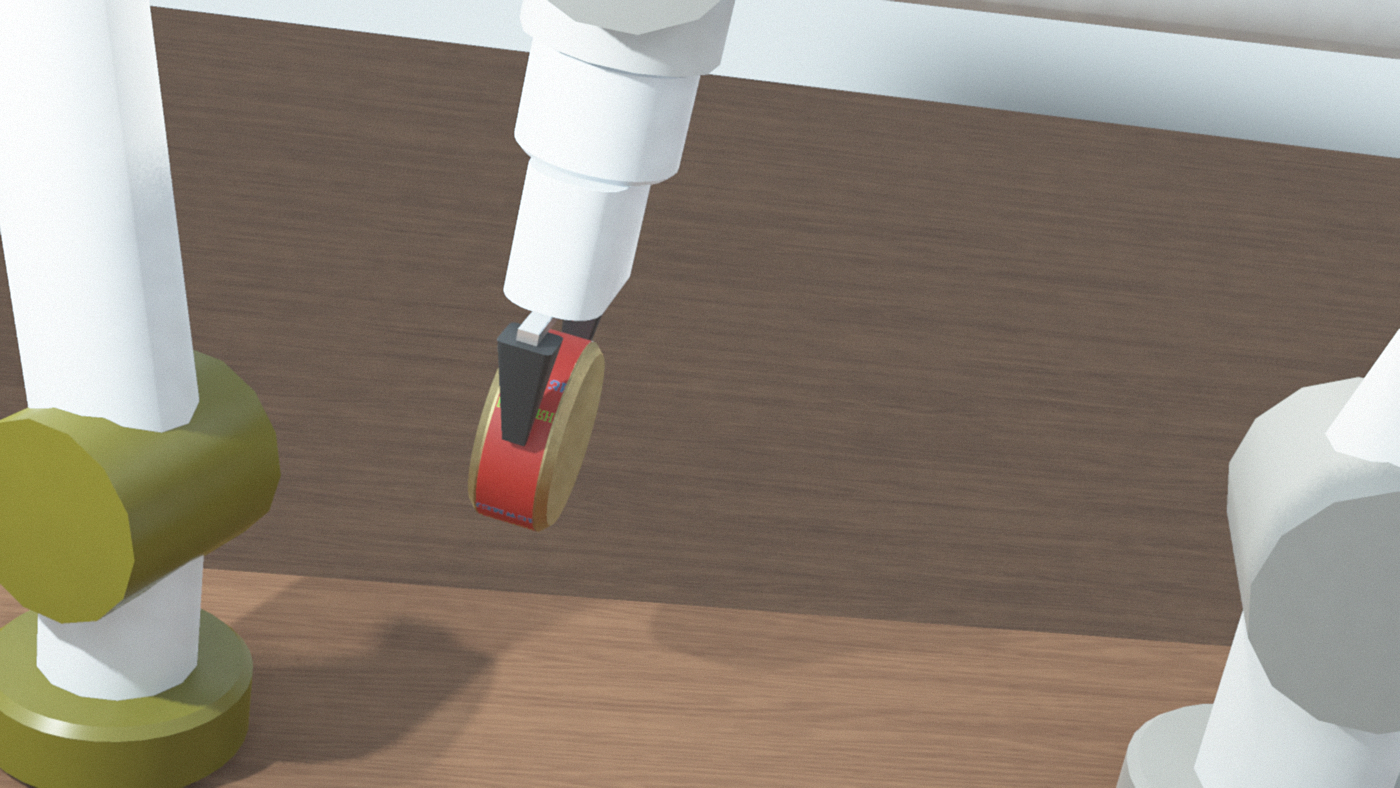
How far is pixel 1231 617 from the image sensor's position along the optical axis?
9.603ft

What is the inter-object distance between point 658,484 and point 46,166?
233.9cm

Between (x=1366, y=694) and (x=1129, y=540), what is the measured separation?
2.376 m

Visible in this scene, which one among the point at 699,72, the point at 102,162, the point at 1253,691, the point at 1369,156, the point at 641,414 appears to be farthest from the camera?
the point at 1369,156

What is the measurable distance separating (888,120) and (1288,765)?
4.386m

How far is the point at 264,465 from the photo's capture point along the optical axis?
0.793m

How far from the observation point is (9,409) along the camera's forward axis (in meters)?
2.920

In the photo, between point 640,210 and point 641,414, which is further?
point 641,414

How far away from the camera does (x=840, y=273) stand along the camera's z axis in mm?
4006

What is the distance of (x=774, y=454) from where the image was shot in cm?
318.9

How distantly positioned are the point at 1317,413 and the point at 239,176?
11.144 feet

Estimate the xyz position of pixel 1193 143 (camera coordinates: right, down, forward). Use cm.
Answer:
(134.0, -68.0, 537.3)

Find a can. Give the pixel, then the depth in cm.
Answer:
(550,446), 80.9 cm

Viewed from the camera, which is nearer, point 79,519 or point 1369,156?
point 79,519

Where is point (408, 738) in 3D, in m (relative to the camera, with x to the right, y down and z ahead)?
(-0.125, 0.148, 0.852)

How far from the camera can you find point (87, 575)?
74.0cm

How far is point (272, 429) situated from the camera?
2.615 ft

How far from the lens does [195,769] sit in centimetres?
79.3
